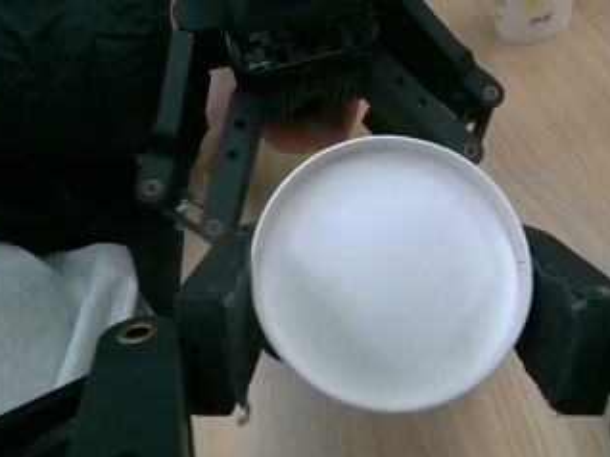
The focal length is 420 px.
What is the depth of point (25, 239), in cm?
32.6
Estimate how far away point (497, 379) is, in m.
0.196
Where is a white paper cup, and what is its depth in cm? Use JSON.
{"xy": [390, 264], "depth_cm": 8.1}
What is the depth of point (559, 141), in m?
0.260
